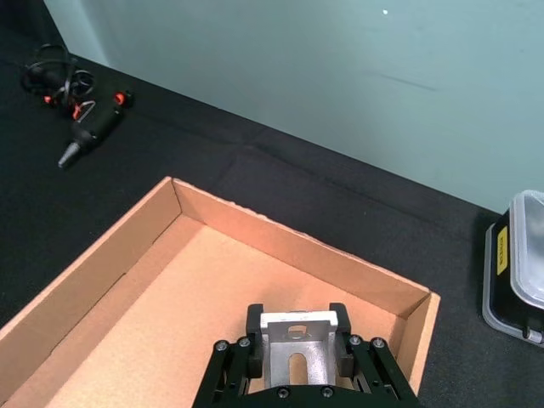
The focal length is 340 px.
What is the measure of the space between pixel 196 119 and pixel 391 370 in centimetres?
31.3

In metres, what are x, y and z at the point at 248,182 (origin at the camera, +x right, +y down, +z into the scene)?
(-0.021, -0.020, 0.305)

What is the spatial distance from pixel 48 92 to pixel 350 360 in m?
0.402

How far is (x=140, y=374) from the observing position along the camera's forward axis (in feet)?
0.647

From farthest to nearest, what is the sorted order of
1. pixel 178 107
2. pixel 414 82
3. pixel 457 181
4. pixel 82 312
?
pixel 457 181
pixel 414 82
pixel 178 107
pixel 82 312

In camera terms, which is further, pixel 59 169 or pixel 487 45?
pixel 487 45

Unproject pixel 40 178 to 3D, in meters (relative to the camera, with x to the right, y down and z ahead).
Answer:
(-0.212, -0.024, 0.304)

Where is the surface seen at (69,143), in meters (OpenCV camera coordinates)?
(-0.205, -0.062, 0.336)

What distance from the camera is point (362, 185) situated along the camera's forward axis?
0.304 m

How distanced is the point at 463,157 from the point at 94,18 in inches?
34.96

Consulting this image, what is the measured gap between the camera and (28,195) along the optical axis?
0.954 feet

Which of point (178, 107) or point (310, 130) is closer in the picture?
point (178, 107)

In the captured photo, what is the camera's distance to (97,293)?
222mm

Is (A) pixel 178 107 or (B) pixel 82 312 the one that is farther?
(A) pixel 178 107

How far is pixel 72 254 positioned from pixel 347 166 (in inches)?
9.66

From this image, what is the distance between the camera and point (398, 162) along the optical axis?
24.60 inches

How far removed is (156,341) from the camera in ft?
0.689

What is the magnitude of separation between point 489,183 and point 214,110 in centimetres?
46.9

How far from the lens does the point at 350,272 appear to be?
22.0cm

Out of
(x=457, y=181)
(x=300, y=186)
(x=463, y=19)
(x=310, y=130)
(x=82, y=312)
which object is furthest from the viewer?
(x=310, y=130)

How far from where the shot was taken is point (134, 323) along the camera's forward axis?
217mm

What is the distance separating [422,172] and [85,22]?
2.857ft

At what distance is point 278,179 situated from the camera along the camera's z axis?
0.308m
